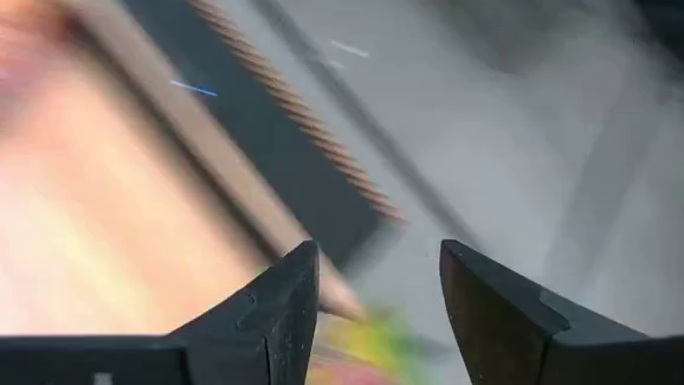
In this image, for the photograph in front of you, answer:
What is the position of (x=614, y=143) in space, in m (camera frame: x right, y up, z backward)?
(1.950, 0.347, -2.700)

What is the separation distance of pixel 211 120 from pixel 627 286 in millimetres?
2471

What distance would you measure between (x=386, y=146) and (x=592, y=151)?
1699 mm

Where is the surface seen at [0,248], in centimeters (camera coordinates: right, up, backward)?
(-20.6, -3.4, -23.3)

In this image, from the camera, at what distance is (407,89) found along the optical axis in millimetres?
1855

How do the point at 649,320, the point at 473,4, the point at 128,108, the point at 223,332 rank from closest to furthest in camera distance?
the point at 223,332
the point at 128,108
the point at 649,320
the point at 473,4

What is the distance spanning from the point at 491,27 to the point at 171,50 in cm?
248.4

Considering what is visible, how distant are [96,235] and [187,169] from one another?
7.8 centimetres

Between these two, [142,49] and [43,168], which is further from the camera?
[142,49]

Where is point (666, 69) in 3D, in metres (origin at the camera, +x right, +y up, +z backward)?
(3.012, 1.140, -3.481)

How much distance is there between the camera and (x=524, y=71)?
2.493 metres

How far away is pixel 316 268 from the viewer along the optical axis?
0.098 m

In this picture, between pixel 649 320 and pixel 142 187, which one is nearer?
pixel 142 187

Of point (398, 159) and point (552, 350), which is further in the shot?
point (398, 159)

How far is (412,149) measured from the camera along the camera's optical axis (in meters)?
1.691

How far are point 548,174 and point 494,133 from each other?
0.413 m

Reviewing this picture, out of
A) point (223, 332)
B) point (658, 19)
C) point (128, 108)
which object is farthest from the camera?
point (658, 19)

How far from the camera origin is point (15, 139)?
260mm

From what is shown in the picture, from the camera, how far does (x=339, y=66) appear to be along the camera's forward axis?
168.8 cm

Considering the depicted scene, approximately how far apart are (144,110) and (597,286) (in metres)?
2.243

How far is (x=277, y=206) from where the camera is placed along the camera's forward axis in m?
0.331

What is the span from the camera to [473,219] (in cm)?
168.9

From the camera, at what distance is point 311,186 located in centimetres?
35.6
